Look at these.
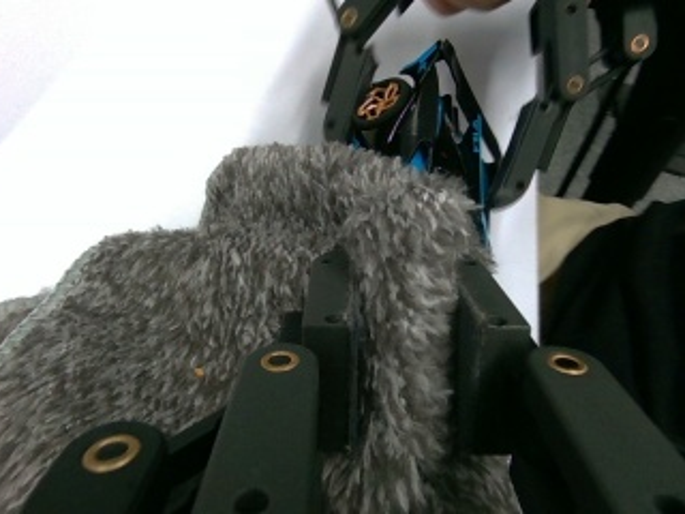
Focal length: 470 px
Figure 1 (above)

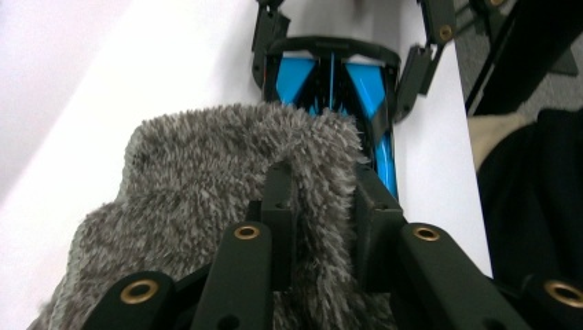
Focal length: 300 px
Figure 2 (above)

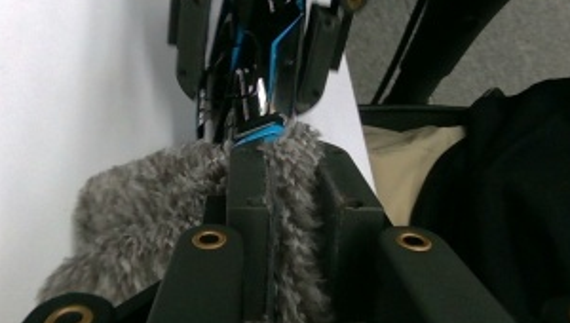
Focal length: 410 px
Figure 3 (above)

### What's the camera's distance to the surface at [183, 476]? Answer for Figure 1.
6.4 cm

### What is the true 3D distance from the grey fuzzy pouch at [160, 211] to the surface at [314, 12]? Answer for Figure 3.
8.9 cm

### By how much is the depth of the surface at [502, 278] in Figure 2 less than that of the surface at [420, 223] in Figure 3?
10.6 cm

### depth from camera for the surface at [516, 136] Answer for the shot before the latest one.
28.5 cm

